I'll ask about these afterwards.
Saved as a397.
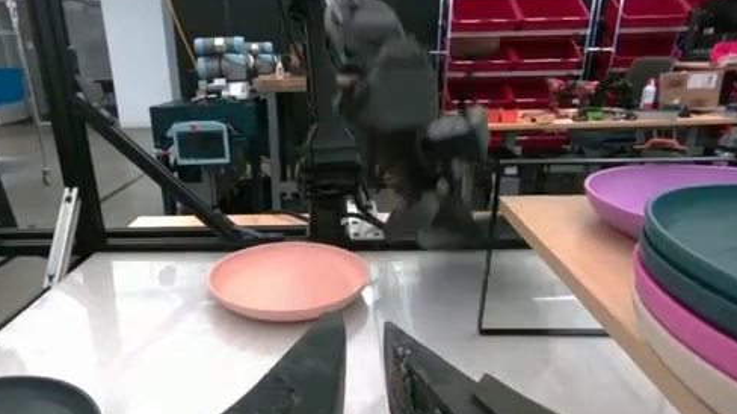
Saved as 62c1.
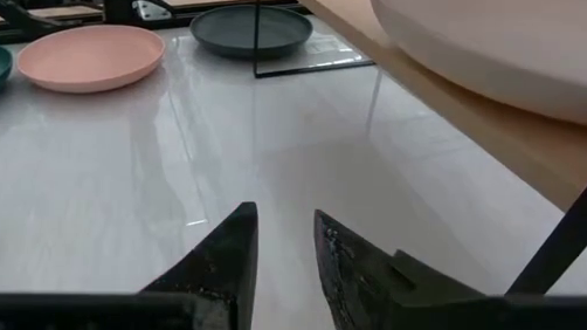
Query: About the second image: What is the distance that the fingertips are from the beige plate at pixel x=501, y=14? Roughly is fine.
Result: ~252 mm
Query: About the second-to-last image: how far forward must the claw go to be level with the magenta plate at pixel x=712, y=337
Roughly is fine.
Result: ~43 mm
